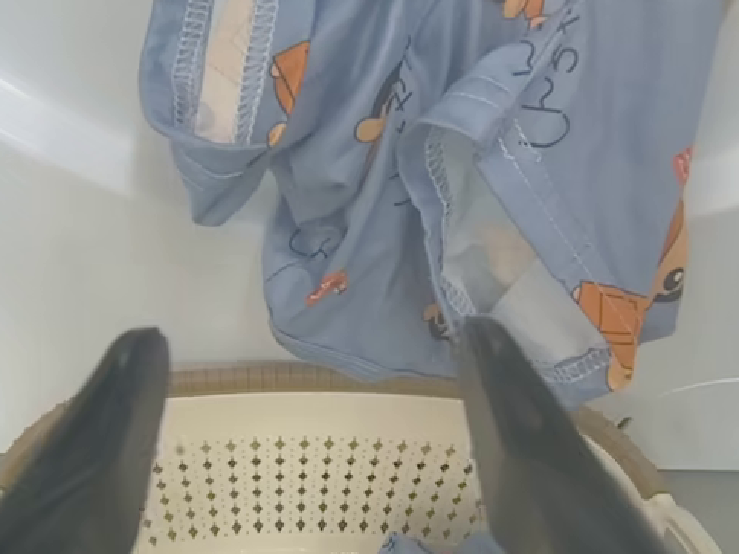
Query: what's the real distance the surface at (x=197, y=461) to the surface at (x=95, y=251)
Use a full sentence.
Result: The distance separating the surface at (x=197, y=461) and the surface at (x=95, y=251) is roughly 14.0 cm.
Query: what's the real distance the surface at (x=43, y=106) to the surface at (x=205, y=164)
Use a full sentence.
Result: The distance separating the surface at (x=43, y=106) and the surface at (x=205, y=164) is roughly 9.2 cm.
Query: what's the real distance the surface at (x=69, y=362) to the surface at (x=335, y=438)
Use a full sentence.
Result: The distance separating the surface at (x=69, y=362) and the surface at (x=335, y=438) is roughly 13.2 cm.
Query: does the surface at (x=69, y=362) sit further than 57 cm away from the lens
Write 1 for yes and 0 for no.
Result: 0
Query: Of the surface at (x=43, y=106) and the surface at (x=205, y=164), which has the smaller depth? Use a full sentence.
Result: Of the surface at (x=43, y=106) and the surface at (x=205, y=164), the lower depth value goes to the surface at (x=205, y=164).
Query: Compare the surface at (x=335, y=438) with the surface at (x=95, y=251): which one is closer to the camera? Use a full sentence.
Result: For the surface at (x=335, y=438) versus the surface at (x=95, y=251), closer to the camera is the surface at (x=95, y=251).
